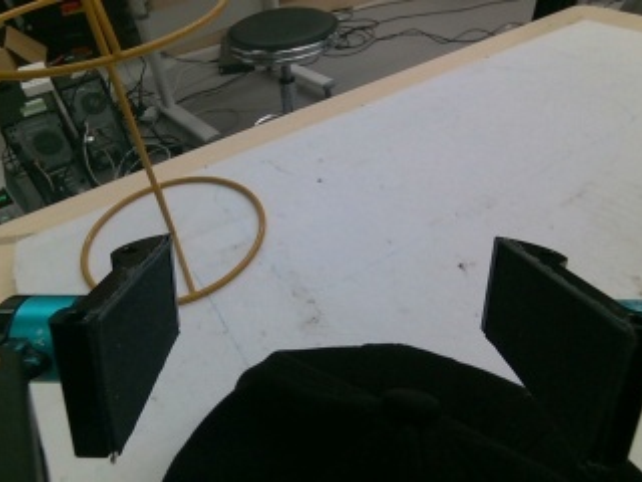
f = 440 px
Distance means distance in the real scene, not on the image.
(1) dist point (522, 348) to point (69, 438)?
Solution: 10.3 in.
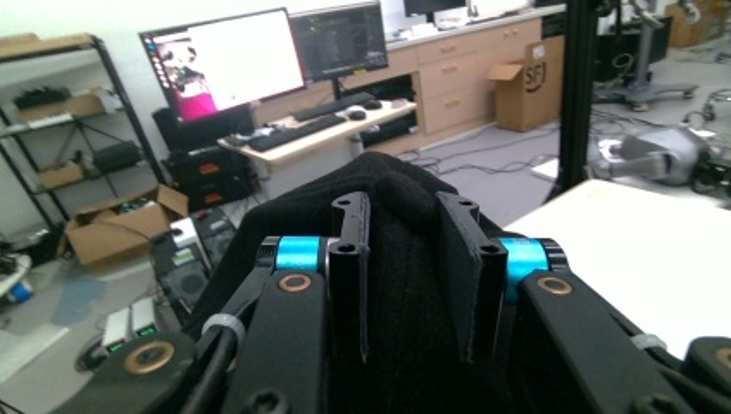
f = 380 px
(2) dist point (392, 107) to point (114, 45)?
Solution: 73.8 in.
